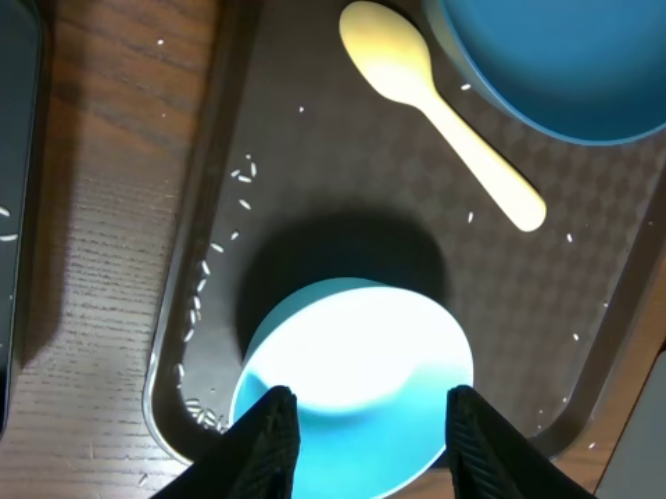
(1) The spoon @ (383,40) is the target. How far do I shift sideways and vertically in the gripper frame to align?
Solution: right 0.8 centimeters; up 6.8 centimeters
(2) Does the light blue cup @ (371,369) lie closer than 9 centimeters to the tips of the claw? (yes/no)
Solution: no
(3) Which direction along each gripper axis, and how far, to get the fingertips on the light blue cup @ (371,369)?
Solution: right 0.3 centimeters; down 10.6 centimeters; forward 13.5 centimeters
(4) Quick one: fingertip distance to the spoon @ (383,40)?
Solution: 17.3 centimeters
